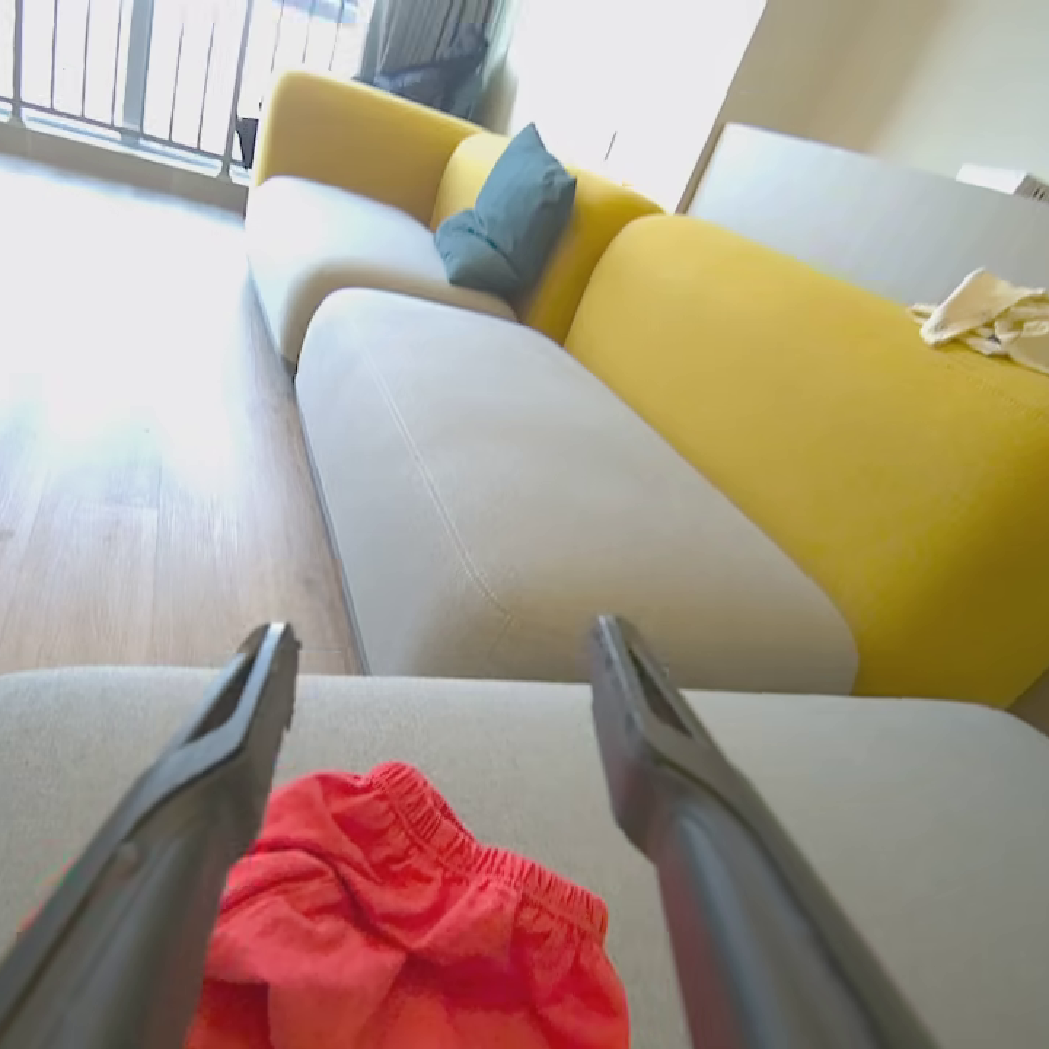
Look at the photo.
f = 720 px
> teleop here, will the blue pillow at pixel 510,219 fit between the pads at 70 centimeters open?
Yep
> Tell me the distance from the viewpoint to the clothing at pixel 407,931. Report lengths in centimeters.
25.7 centimeters, roughly.
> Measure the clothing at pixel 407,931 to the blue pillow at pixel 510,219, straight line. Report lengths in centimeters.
Roughly 164.7 centimeters.
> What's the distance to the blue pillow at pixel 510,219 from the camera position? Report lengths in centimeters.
I'd say 165.5 centimeters.
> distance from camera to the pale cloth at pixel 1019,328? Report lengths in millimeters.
It's 841 millimeters away.
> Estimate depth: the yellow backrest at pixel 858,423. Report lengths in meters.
About 0.903 meters from the camera.
